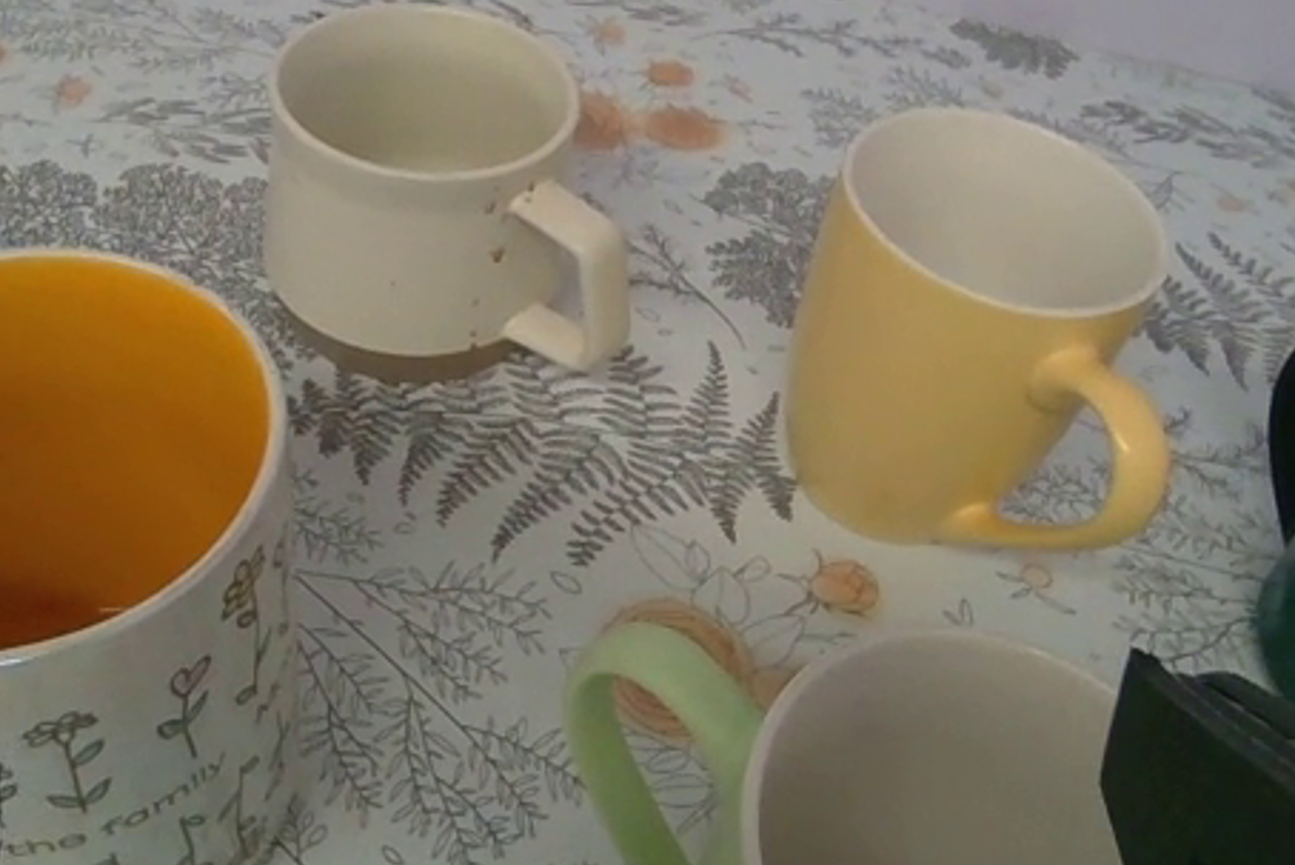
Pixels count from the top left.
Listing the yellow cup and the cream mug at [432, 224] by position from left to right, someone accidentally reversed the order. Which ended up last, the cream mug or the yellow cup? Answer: The cream mug
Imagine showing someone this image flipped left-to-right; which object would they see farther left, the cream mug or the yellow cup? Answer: The yellow cup
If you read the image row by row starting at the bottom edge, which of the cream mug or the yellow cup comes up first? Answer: The yellow cup
